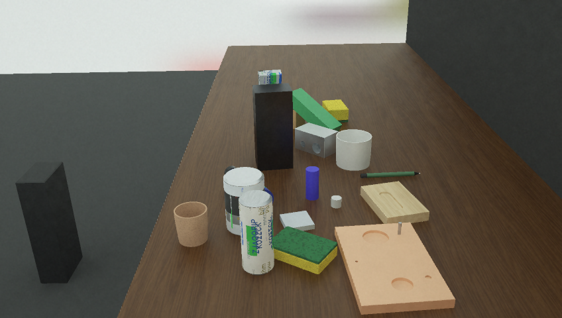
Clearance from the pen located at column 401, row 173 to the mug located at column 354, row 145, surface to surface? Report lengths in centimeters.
3

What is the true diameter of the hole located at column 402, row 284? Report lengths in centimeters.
3

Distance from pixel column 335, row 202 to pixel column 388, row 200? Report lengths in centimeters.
10

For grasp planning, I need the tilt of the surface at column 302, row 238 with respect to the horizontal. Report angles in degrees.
0

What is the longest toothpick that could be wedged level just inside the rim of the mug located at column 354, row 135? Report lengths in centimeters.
8

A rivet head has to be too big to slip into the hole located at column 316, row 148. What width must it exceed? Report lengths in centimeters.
3

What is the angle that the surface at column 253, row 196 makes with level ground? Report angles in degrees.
0

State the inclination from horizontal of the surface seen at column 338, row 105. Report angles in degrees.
0

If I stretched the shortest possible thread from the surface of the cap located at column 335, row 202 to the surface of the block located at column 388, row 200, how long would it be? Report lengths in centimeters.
5

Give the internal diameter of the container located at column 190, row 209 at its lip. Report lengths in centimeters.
5

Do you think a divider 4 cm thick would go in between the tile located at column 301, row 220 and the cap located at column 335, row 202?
yes

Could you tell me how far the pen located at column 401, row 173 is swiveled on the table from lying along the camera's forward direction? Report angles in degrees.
87

